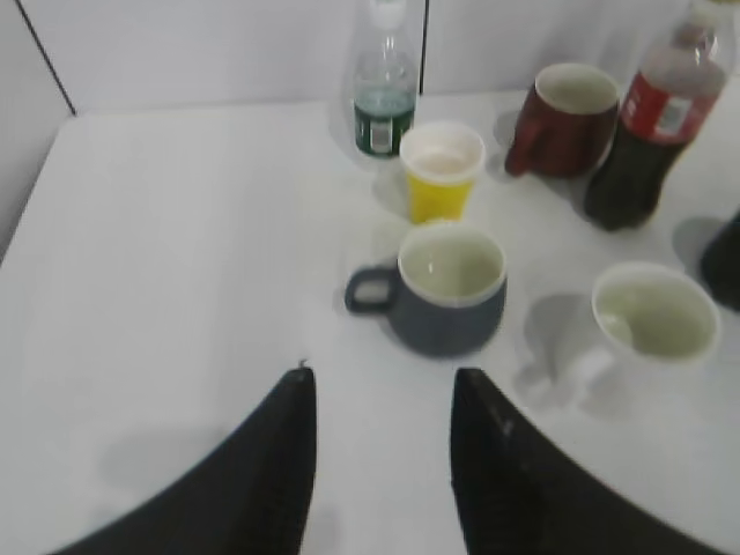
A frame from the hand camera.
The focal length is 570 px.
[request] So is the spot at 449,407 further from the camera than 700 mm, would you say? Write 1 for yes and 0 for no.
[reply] 0
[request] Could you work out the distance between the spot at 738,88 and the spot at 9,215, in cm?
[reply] About 80.6 cm
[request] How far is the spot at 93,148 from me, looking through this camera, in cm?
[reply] About 60.2 cm
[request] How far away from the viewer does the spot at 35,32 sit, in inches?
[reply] About 22.4 in
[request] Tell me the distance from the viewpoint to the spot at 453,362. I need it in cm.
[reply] About 44.2 cm
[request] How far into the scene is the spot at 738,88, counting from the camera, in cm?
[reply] About 66.9 cm
